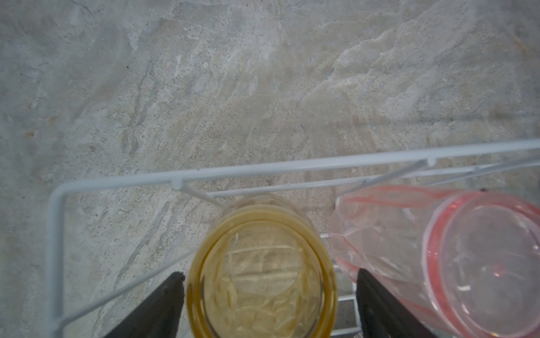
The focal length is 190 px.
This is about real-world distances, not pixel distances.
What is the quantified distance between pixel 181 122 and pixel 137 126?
0.046 metres

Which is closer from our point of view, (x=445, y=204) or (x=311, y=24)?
(x=445, y=204)

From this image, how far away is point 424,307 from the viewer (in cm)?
8.7

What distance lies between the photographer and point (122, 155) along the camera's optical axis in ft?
0.635

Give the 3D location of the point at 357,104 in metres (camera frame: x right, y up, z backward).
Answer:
(0.100, 0.070, -0.206)

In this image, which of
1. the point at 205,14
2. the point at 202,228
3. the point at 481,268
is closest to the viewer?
the point at 481,268

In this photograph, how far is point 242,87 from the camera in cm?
20.4

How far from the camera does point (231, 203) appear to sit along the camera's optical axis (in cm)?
19.0

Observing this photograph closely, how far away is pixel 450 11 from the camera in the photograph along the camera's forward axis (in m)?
0.221

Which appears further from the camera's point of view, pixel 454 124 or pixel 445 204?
pixel 454 124

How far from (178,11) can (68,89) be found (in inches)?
5.49

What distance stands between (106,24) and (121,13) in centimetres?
2.0

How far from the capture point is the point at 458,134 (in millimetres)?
207

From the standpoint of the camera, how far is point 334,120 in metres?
0.204

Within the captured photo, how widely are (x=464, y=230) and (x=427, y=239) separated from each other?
0.017m

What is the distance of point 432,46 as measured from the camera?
21.6 cm

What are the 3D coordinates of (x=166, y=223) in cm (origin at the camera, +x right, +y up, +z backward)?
(-9.8, -4.6, -18.8)

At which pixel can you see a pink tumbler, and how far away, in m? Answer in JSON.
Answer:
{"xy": [438, 257], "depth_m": 0.082}
